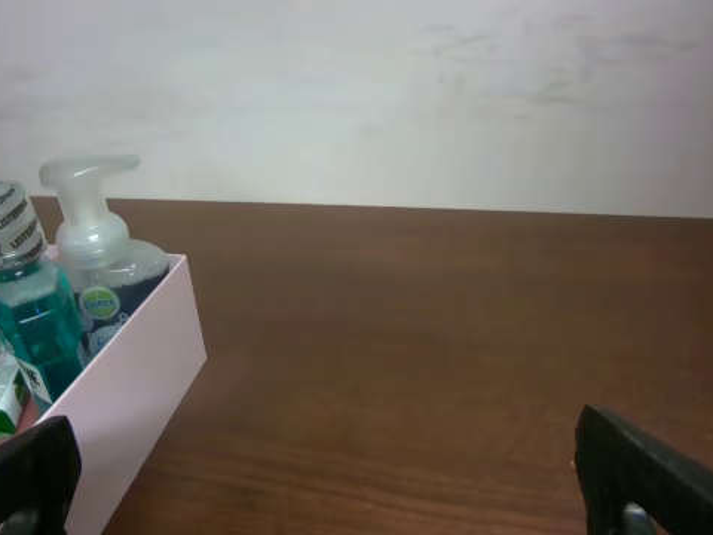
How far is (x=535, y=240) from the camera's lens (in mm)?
547

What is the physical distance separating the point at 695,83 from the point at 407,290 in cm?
37.1

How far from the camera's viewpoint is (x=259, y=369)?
358mm

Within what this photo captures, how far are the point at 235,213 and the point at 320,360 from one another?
0.31 metres

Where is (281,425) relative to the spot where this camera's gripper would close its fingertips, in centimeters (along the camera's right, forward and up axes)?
(-4.0, 21.8, -6.9)

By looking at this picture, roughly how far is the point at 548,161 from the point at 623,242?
0.397ft

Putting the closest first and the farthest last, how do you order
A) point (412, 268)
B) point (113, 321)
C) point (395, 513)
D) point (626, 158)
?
point (395, 513), point (113, 321), point (412, 268), point (626, 158)

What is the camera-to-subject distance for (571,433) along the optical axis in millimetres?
316

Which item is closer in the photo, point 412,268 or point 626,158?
point 412,268

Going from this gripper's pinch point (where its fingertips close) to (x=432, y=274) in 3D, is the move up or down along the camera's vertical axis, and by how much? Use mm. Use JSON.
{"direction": "up", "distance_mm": 28}

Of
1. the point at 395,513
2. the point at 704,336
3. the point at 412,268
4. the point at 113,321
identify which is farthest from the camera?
the point at 412,268

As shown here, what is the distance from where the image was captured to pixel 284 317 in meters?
0.41

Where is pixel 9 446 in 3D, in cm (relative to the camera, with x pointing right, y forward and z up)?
(-5.6, 7.2, -2.9)

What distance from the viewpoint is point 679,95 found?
532 mm

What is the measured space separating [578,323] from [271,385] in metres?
0.26

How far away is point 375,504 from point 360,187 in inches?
16.68

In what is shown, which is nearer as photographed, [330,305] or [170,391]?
[170,391]

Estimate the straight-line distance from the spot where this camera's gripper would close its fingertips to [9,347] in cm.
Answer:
19.6

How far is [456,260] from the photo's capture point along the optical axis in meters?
0.51

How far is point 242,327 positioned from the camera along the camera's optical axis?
402 mm

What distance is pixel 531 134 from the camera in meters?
0.57

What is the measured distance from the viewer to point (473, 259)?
0.51 meters

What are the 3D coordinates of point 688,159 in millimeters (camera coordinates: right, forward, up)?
(362, 563, 118)

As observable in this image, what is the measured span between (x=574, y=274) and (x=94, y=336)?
42.2 cm

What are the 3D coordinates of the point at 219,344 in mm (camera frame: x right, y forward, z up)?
(-111, 381, -62)

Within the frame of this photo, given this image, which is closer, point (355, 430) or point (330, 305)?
point (355, 430)

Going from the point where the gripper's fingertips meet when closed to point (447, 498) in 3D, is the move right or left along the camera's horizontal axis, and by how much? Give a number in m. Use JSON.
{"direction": "right", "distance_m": 0.060}
